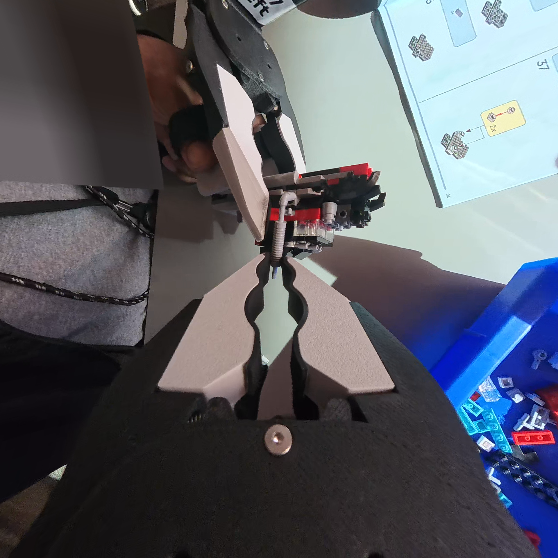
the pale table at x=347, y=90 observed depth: 224 mm
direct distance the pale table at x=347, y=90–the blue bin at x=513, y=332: 242 mm
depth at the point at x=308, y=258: 230 mm
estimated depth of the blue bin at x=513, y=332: 147 mm
